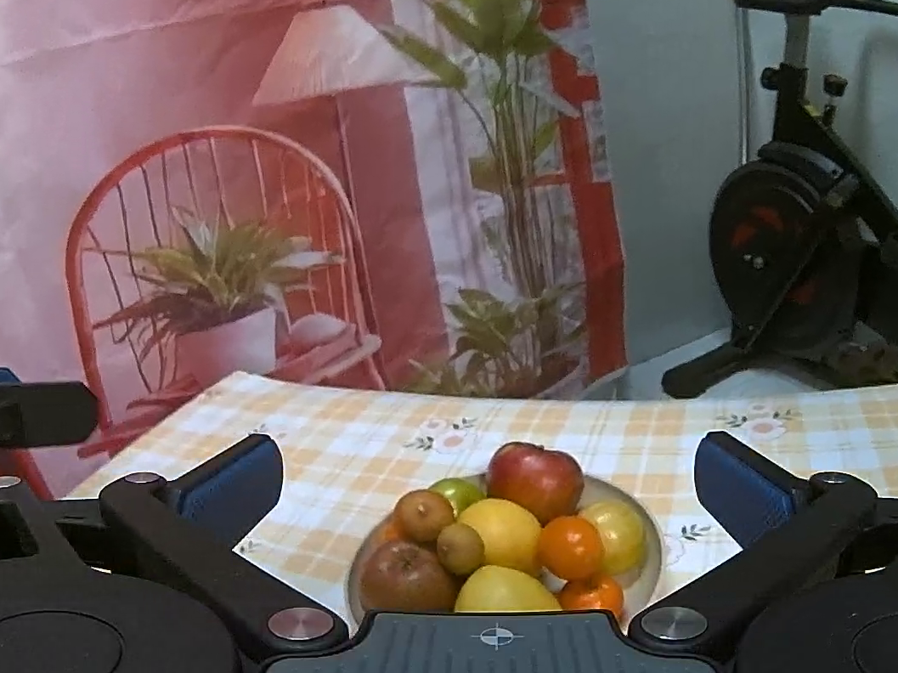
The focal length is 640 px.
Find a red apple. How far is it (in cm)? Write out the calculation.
Pixel: (536, 473)
Edges: (493, 456), (579, 502)
Size in the image = √((579 - 493)² + (502 - 456)²) = 98 px
Real size ≈ 6.4 cm
Distance = focal length · real size / size in the image = 640 · 6.4 / 98 = 41.8 cm
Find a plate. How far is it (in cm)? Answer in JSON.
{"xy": [651, 533], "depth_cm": 36.3}
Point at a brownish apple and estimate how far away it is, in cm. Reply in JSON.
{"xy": [406, 575], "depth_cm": 31.9}
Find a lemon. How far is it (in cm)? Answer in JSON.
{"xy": [502, 533], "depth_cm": 34.8}
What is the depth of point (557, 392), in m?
1.138
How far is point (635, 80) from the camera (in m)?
1.516
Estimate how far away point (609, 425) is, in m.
0.540
